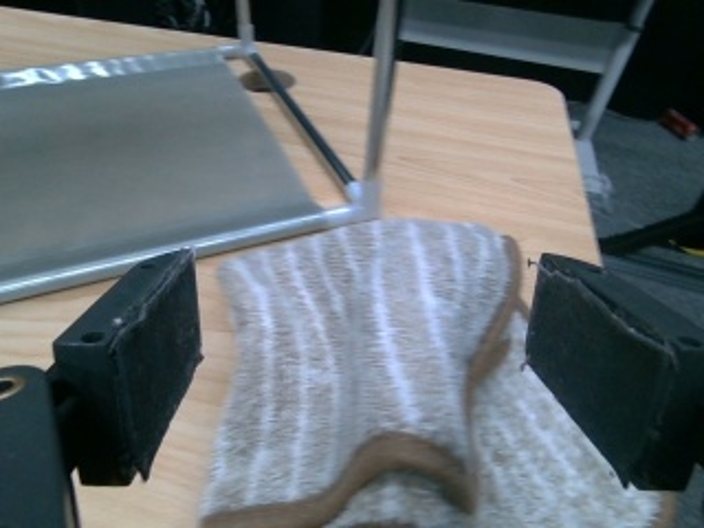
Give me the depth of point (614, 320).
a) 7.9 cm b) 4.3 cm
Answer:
a
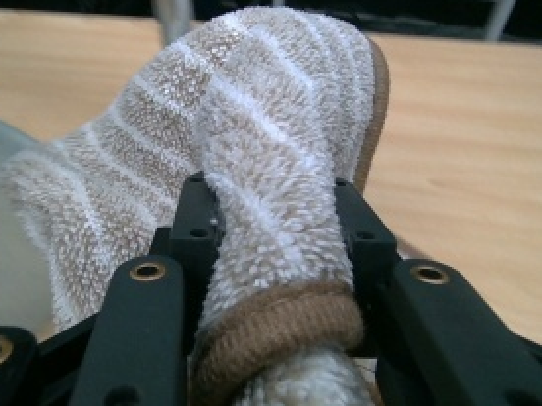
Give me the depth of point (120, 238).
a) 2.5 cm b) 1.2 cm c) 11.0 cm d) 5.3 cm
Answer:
c
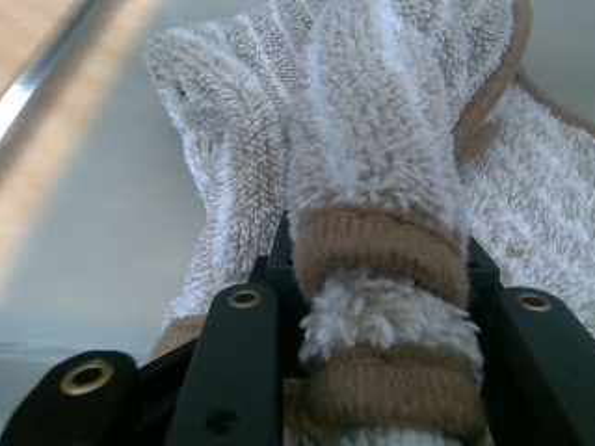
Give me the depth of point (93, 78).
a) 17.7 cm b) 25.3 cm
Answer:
a
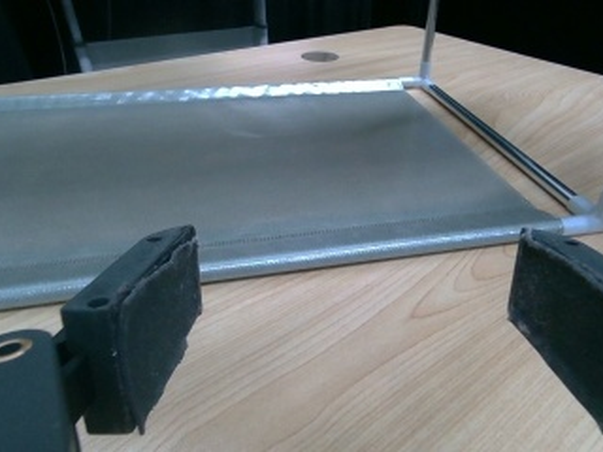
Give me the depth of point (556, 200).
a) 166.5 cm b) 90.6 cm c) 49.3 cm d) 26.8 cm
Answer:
d
